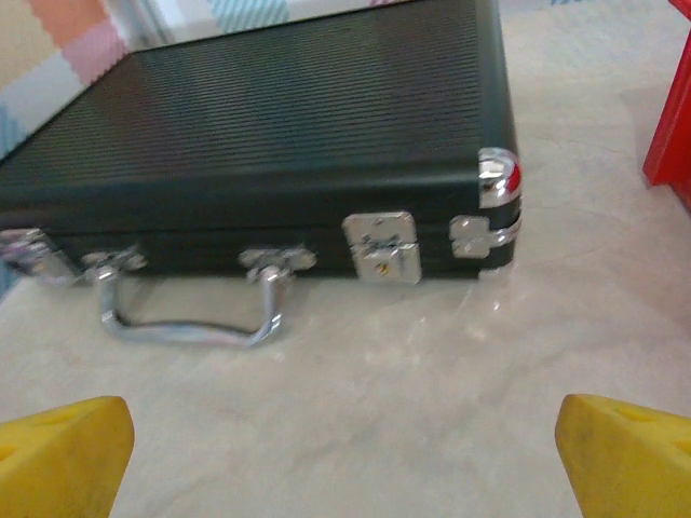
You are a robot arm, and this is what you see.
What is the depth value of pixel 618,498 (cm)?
roughly 7.4 cm
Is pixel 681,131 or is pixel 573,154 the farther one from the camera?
pixel 573,154
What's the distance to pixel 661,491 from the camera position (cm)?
roughly 6.5 cm
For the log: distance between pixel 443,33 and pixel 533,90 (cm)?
roughly 10.7 cm
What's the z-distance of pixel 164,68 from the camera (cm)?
roughly 29.8 cm
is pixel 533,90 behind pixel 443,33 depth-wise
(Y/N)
Y
